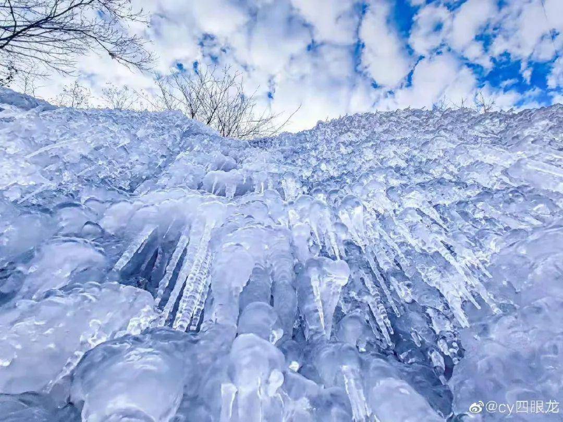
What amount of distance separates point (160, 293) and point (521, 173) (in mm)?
2103

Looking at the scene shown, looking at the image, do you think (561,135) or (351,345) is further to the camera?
(561,135)

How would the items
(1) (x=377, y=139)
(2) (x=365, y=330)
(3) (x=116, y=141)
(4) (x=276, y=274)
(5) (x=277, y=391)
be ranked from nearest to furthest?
(5) (x=277, y=391), (2) (x=365, y=330), (4) (x=276, y=274), (3) (x=116, y=141), (1) (x=377, y=139)

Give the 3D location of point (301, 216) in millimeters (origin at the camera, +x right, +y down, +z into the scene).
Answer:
(113, 32, 1723)

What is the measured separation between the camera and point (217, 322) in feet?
3.12

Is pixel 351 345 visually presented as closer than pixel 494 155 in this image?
Yes

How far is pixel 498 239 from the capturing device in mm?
1308

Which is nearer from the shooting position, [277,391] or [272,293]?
[277,391]

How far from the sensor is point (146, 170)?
2.50 meters

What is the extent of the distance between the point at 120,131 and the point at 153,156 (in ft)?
1.74

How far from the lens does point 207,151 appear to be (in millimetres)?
3174

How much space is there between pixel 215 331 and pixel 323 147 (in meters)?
3.19

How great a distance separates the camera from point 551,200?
1474mm

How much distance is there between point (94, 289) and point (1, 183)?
4.25ft

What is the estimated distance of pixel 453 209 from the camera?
1690mm

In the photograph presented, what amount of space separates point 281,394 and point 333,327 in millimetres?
417

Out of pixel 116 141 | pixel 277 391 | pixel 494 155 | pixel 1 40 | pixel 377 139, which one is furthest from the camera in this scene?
pixel 1 40

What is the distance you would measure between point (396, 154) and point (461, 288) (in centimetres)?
192

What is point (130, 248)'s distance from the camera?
4.26ft

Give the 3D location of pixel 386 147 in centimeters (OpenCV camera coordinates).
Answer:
(107, -65, 306)

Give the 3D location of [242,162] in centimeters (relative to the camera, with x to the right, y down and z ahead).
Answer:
(-40, -50, 306)

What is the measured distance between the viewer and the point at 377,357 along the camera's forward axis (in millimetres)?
892

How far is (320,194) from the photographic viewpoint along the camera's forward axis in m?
2.08
